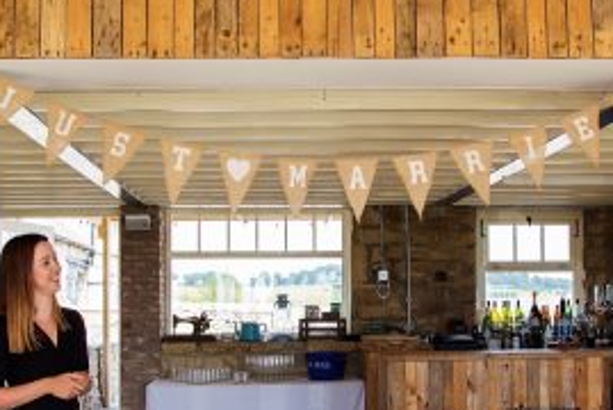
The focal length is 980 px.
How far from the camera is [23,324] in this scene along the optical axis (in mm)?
3667

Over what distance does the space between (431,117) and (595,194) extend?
4897 millimetres

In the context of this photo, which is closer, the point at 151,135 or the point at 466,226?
the point at 151,135

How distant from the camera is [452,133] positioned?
236 inches

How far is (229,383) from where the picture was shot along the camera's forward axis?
851 centimetres

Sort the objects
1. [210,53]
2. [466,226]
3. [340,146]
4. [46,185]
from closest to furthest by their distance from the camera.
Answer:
[210,53] → [340,146] → [46,185] → [466,226]

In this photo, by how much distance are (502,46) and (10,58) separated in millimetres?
2008

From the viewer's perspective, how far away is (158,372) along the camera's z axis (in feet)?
31.2

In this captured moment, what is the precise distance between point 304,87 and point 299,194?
0.53 m

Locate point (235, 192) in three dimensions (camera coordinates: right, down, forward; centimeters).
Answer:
(-34, -6, 475)

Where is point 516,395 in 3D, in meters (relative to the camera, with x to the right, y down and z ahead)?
(1.54, 1.40, 7.09)

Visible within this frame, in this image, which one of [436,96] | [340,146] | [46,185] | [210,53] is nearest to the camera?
[210,53]

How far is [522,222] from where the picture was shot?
35.1ft

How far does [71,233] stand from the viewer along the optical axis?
51.3 feet

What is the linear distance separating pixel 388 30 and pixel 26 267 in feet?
5.64

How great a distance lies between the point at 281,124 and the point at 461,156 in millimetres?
1353

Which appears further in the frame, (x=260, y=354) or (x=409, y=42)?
(x=260, y=354)

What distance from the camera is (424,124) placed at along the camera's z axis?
5.66 metres

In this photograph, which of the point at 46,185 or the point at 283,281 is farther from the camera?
the point at 283,281

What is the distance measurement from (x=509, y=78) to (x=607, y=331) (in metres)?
4.18

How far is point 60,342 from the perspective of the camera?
3.76 metres

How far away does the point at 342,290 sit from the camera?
422 inches

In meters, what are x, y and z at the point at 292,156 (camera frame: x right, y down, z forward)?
(-0.09, -0.33, 6.72)
